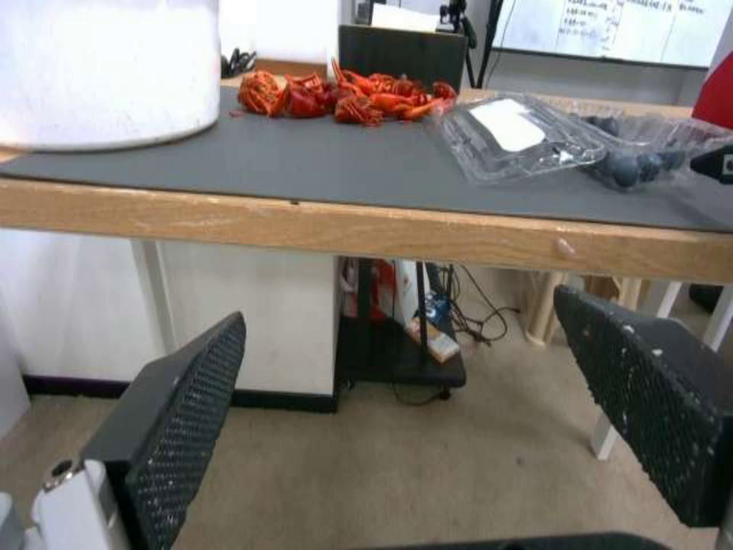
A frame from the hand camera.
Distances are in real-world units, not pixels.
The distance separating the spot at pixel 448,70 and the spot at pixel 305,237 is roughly 548 mm.
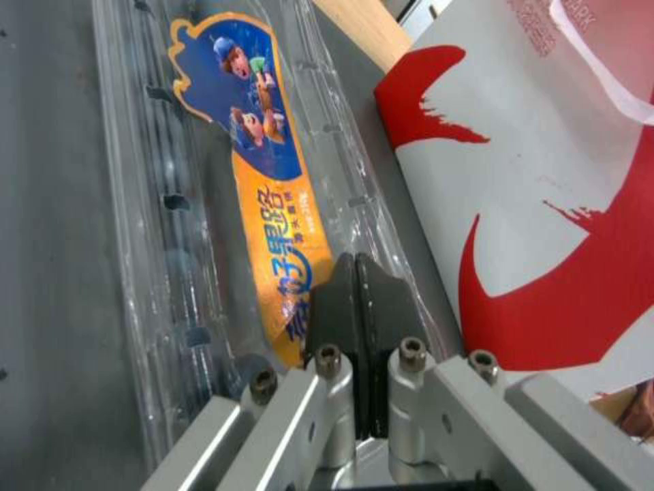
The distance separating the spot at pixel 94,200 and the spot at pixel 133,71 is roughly 63 mm.
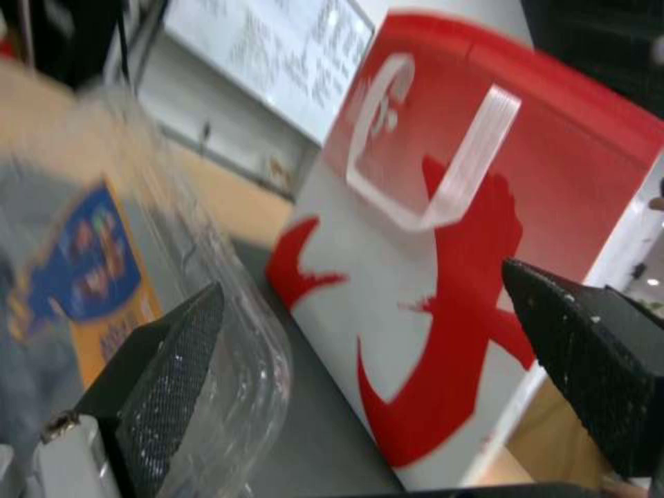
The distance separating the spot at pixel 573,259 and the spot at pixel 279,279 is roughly 296 mm.
